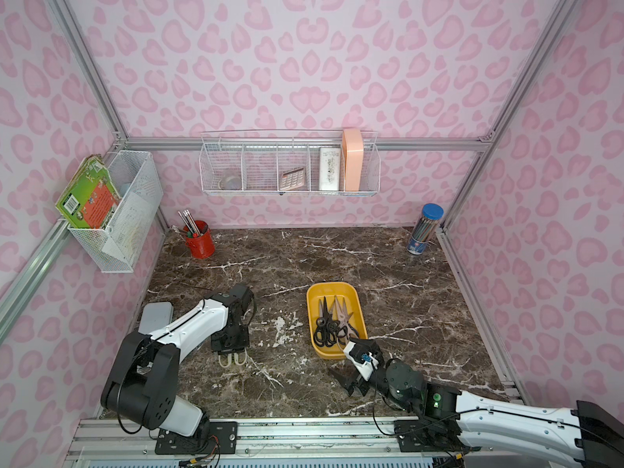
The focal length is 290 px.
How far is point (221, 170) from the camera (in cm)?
102.0
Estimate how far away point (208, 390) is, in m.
0.83
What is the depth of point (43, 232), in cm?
67.6
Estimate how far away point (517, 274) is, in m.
0.90
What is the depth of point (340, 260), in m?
1.12
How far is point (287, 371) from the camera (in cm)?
86.3
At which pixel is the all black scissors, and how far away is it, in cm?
(327, 327), 91.6 cm
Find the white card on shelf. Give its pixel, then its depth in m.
(329, 157), 0.932 m
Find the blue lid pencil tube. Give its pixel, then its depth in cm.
(432, 213), 100.1 cm
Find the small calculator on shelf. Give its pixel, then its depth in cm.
(292, 179), 96.2 cm
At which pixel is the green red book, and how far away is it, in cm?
(88, 195), 73.2 cm
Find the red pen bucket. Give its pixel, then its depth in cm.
(202, 246), 115.2 cm
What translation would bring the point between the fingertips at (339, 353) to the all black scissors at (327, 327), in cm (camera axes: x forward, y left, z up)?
13.9, 1.6, 3.3
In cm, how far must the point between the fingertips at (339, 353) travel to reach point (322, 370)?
12.3
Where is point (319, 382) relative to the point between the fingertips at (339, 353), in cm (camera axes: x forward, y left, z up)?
6.4, 4.8, -10.7
